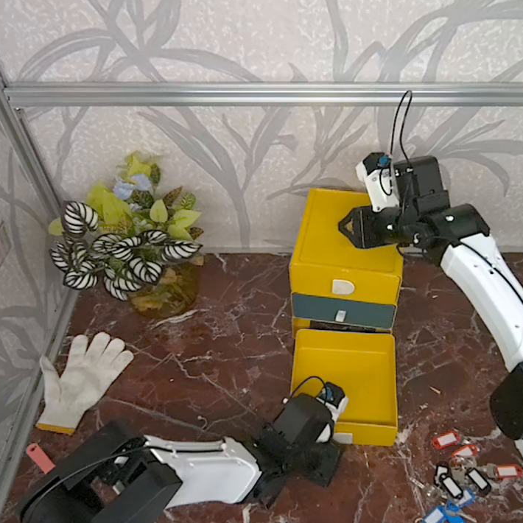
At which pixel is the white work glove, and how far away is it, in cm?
(93, 364), 103.4 cm
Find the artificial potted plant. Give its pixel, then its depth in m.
(135, 239), 0.881 m
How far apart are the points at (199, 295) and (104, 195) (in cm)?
28.6
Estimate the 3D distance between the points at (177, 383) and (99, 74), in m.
0.569
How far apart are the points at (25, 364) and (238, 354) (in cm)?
42.0
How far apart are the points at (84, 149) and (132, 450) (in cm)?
75.4
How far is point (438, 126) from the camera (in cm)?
104.1
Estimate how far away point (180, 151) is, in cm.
107.4
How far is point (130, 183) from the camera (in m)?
0.987
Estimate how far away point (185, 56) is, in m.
0.925
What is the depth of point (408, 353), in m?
1.055
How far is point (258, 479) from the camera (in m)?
0.656
